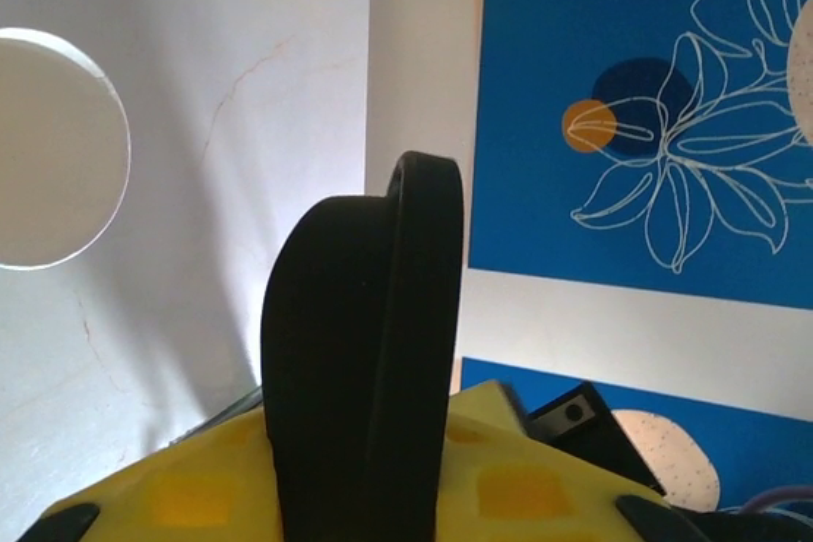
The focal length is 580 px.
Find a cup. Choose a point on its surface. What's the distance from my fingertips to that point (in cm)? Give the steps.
Where the fingertips would meet: pixel (355, 439), depth ≈ 9.4 cm
Cup: pixel (5, 138), depth ≈ 26.4 cm
Forward = object depth - fingertip depth = 26.4 - 9.4 = 17.0 cm
Right of the fingertips ≈ -15.9 cm
Down from the fingertips ≈ -7.5 cm
Distance = sqrt(forward^2 + right^2 + down^2) = sqrt(17.0^2 + (-15.9)^2 + (-7.5)^2) = 24.5 cm
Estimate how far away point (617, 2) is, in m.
0.643
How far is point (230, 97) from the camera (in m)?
0.480
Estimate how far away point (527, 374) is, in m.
0.750
